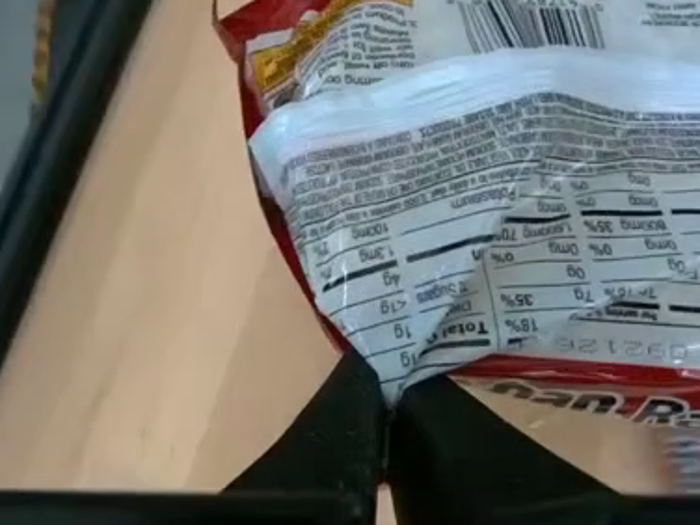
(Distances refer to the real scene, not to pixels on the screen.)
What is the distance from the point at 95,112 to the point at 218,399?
14.7cm

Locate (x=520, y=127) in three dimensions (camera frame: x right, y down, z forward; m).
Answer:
(0.032, -0.025, 0.114)

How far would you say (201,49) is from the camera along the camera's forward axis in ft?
0.916

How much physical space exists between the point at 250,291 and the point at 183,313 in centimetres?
3.1

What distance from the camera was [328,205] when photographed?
107 mm

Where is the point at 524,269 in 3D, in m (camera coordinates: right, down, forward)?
(0.030, 0.001, 0.105)

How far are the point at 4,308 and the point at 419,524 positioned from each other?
0.811 ft

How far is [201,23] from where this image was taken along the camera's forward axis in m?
0.282

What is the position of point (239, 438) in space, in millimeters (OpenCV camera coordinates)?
(-45, 71, 240)

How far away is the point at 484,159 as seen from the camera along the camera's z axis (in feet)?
0.364

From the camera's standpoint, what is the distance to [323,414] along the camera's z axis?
0.077 meters

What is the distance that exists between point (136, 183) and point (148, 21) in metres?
0.083

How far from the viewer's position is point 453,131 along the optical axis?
11.3cm

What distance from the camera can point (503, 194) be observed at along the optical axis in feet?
0.357

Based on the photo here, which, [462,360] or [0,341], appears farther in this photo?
[0,341]

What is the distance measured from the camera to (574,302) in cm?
10.5

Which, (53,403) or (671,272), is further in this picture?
(53,403)

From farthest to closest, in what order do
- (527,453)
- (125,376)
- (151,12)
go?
(151,12), (125,376), (527,453)

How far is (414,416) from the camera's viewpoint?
0.263ft

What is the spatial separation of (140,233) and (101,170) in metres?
0.039

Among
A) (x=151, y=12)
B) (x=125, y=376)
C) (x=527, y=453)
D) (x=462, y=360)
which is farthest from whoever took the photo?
(x=151, y=12)

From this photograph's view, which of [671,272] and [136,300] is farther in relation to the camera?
[136,300]

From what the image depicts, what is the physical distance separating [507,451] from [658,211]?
0.069 m
